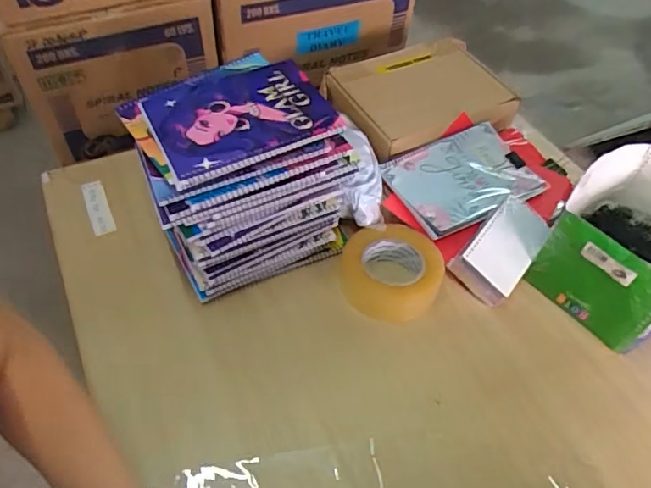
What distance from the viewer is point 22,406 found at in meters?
0.375

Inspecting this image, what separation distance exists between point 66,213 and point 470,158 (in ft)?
2.146

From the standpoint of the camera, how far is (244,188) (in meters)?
0.589

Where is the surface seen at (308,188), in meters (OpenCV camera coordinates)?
(-0.020, -0.068, 0.644)

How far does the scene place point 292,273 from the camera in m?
0.749

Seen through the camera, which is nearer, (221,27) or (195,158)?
(195,158)

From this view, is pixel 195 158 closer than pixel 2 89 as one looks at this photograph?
Yes

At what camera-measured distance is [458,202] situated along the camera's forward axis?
2.642 feet

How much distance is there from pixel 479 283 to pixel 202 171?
1.332 feet

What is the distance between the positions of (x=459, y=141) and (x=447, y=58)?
0.216 meters

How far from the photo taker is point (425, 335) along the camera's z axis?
690 mm

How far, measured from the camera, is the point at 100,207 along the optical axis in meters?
0.814

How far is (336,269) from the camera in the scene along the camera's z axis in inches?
28.86

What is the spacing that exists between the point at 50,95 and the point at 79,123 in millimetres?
71

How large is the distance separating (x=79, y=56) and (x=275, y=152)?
54.5 cm

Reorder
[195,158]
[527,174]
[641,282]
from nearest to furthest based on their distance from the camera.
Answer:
[195,158] < [641,282] < [527,174]

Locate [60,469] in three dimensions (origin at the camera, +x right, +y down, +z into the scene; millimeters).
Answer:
(-195, 166, 382)

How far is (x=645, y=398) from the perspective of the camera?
0.662 metres

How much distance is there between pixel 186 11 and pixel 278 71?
0.403 m

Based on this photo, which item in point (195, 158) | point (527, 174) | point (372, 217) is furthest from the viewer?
point (527, 174)

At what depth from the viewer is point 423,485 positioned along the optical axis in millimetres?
587

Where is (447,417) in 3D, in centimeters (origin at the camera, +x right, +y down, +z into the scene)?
(14.5, 20.6, 63.1)

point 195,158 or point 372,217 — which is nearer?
point 195,158
